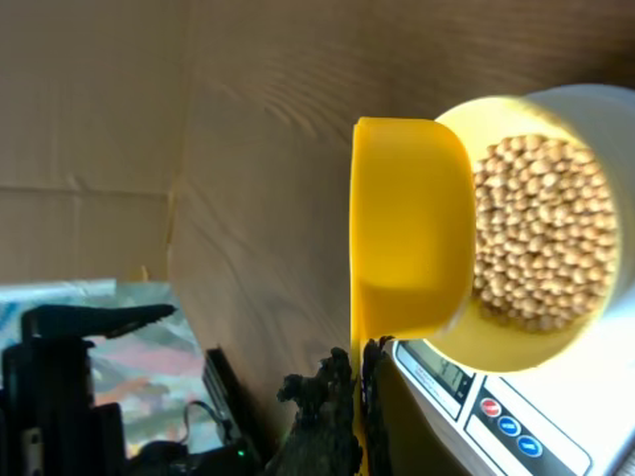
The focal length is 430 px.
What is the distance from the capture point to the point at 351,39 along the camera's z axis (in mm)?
398

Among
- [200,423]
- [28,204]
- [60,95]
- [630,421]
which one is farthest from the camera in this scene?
[28,204]

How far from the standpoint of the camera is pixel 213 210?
715 millimetres

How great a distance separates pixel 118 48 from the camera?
0.77 m

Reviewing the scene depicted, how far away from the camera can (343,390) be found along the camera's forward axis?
0.08 metres

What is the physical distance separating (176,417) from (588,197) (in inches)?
48.57

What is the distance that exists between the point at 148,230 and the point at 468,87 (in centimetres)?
81.0

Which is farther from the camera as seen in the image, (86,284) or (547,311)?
(86,284)

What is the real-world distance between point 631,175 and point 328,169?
29.1 centimetres

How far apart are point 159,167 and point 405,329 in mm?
871

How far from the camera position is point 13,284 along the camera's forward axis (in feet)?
2.84

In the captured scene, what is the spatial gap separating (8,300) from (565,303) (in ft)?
3.27

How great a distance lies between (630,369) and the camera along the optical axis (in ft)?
0.60

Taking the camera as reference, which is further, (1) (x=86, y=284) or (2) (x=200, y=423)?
(1) (x=86, y=284)

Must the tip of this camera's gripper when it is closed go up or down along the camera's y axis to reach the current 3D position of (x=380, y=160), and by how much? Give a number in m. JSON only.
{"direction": "up", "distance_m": 0.054}

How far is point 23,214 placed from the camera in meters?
0.82

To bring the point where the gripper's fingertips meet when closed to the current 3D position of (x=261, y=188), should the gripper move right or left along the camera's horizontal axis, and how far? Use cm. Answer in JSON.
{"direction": "left", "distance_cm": 7.8}

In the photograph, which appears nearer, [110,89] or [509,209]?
[509,209]

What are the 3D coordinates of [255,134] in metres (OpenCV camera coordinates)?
(-0.081, -0.138, 0.577)

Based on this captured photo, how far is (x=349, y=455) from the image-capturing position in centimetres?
6.1

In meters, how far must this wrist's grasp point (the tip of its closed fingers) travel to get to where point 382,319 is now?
0.02

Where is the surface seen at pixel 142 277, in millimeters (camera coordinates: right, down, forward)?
(-392, 88, 992)

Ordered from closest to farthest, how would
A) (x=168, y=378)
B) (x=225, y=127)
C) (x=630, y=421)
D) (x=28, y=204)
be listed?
(x=630, y=421) < (x=225, y=127) < (x=28, y=204) < (x=168, y=378)

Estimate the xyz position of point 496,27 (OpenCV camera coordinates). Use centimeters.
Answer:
(11.5, -13.5, 26.6)

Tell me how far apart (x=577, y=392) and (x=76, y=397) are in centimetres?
29.8

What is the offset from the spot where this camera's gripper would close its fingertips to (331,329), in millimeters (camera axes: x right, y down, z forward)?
(9, 57, 333)

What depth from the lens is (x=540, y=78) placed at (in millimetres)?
241
